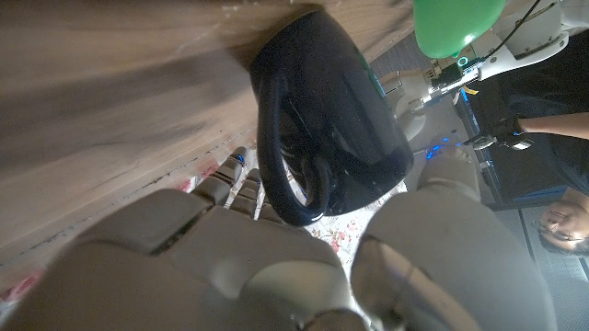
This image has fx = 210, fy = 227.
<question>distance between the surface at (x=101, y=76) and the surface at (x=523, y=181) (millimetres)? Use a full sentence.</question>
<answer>The surface at (x=101, y=76) and the surface at (x=523, y=181) sit about 2034mm from each other.</answer>
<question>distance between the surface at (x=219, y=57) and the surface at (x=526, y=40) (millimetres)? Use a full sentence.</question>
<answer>The surface at (x=219, y=57) and the surface at (x=526, y=40) sit about 424mm from each other.</answer>
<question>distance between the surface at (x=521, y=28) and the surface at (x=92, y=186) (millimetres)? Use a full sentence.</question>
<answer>The surface at (x=521, y=28) and the surface at (x=92, y=186) sit about 524mm from each other.</answer>
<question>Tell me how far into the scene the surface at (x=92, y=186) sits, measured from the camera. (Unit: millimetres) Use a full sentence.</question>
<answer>The distance between the camera and the surface at (x=92, y=186) comes out to 155mm.</answer>
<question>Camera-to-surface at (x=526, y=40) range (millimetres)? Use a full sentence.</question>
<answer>The photo places the surface at (x=526, y=40) at a depth of 291mm.</answer>
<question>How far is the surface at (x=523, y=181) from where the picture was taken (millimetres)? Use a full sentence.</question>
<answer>The camera sees the surface at (x=523, y=181) at a depth of 1368mm.</answer>
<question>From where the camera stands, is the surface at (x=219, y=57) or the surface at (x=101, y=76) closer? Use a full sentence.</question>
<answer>Of the two, the surface at (x=219, y=57) and the surface at (x=101, y=76), the one nearest the camera is the surface at (x=101, y=76).</answer>
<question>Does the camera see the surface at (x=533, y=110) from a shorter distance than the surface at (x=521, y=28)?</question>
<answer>No</answer>
